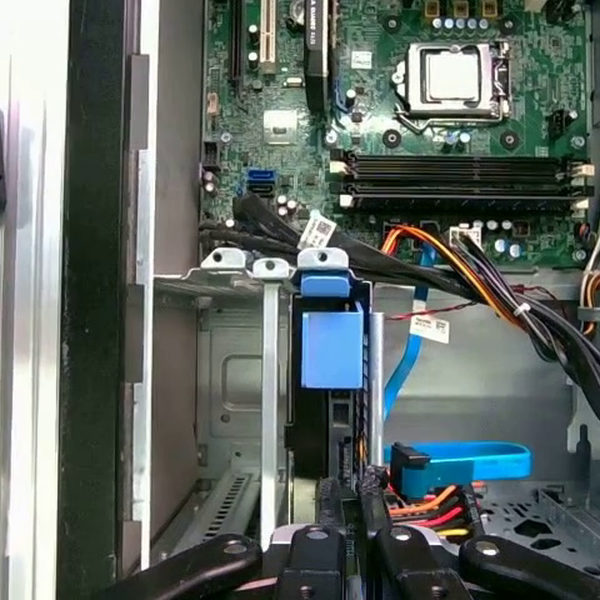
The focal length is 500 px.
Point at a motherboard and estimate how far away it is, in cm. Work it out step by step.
Location: (435, 115)
Endpoints: (204, 134), (588, 134)
Span in the image = 588 − 204 = 384 px
True span ≈ 24.3 cm
Distance = focal length × true span / span in the image = 500 × 24.3 / 384 = 31.6 cm
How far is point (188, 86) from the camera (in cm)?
28.0
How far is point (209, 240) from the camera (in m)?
0.294
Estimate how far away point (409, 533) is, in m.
0.110
